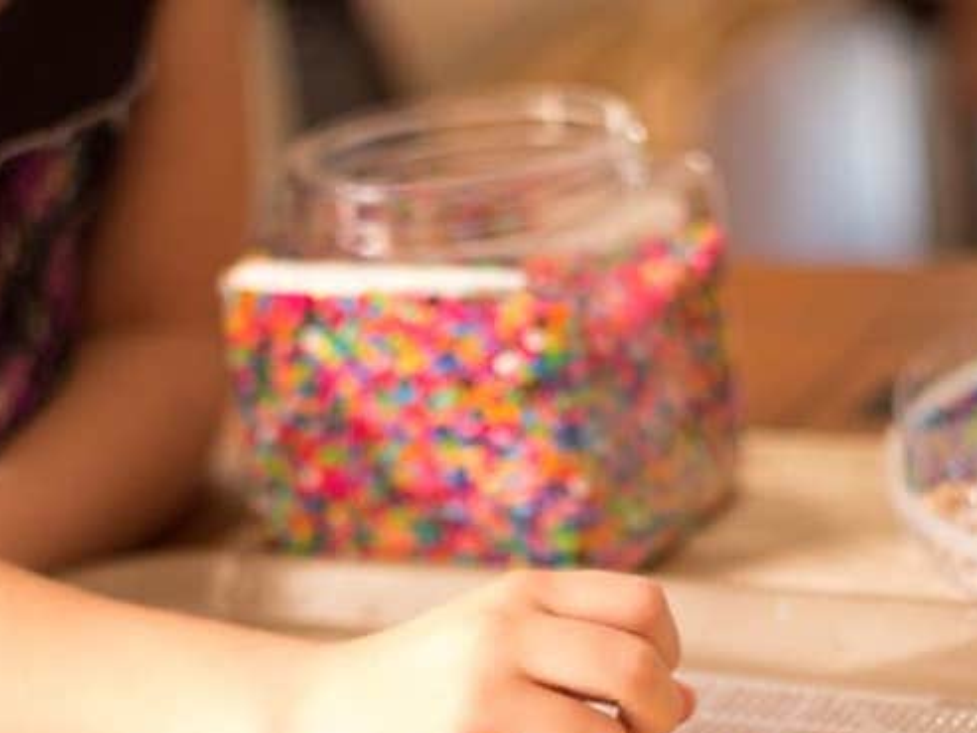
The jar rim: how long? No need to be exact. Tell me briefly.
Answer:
around 0.1m
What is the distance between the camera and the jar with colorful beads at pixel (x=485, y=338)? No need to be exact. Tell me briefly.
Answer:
Estimated at 1.2m.
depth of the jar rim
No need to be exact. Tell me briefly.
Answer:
Looks like 1.3m.
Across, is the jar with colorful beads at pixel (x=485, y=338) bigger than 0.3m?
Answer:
No.
